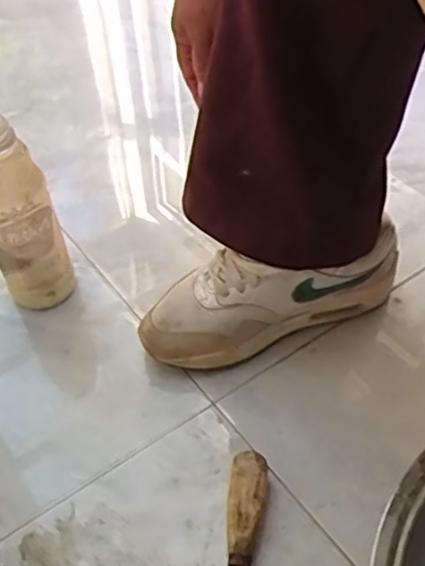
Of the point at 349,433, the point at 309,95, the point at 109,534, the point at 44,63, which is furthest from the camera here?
the point at 44,63

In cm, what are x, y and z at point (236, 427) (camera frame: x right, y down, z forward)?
(2.0, 12.1, 53.4)

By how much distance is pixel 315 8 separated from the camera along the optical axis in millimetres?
396

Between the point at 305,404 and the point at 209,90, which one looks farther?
the point at 305,404

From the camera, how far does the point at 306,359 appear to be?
582 millimetres

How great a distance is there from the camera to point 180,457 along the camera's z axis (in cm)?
51.9

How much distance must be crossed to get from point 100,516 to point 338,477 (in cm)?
18.7

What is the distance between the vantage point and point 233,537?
454mm

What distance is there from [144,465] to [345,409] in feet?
0.572

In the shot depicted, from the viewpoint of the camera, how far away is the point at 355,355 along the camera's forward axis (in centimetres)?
58.6

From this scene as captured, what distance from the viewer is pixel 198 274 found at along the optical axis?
0.577 metres

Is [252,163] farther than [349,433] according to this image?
No

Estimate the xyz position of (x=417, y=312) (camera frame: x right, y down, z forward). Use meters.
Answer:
(0.191, 0.028, 0.616)

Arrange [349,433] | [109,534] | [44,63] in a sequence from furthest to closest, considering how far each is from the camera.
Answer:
[44,63]
[349,433]
[109,534]

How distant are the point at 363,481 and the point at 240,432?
0.103m

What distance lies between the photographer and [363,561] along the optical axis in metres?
0.456

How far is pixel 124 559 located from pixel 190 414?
0.131 meters

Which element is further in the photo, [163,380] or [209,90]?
[163,380]

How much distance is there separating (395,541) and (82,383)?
29.7 centimetres

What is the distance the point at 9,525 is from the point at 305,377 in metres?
0.274

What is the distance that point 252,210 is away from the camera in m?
0.499

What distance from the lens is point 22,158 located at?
1.718 feet

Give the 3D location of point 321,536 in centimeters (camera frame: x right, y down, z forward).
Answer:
(7.9, 18.6, 47.0)
